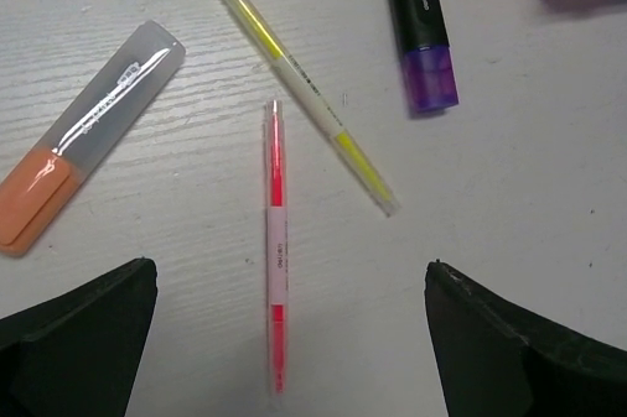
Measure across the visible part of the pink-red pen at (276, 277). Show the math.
Actual size ≈ 14.7 cm
Edge pixels: (275, 100), (278, 394)
Apparent size = sqrt((278 - 275)^2 + (394 - 100)^2) = 294 px
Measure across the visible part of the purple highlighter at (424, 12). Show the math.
Actual size ≈ 2.6 cm
Edge pixels: (394, 18), (442, 10)
Apparent size = sqrt((442 - 394)^2 + (18 - 10)^2) = 49 px
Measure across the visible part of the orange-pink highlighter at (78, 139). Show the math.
Actual size ≈ 2.4 cm
Edge pixels: (57, 121), (102, 159)
Apparent size = sqrt((102 - 57)^2 + (159 - 121)^2) = 59 px
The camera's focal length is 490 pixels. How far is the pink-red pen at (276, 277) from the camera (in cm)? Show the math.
Depth = focal length * actual size / apparent size = 490 * 14.7 / 294 = 24.5 cm
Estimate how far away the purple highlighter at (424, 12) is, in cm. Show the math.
Depth = focal length * actual size / apparent size = 490 * 2.6 / 49 = 26.0 cm
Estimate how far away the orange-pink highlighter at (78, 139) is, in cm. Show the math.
Depth = focal length * actual size / apparent size = 490 * 2.4 / 59 = 19.9 cm
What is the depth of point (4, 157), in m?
0.204
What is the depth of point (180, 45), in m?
0.227
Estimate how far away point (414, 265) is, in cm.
27.1
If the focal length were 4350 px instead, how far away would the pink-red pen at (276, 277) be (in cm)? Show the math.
Depth = focal length * actual size / apparent size = 4350 * 14.7 / 294 = 217.5 cm
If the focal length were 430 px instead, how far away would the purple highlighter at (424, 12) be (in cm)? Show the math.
Depth = focal length * actual size / apparent size = 430 * 2.6 / 49 = 22.8 cm
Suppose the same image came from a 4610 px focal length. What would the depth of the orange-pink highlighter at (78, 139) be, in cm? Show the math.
Depth = focal length * actual size / apparent size = 4610 * 2.4 / 59 = 187.5 cm
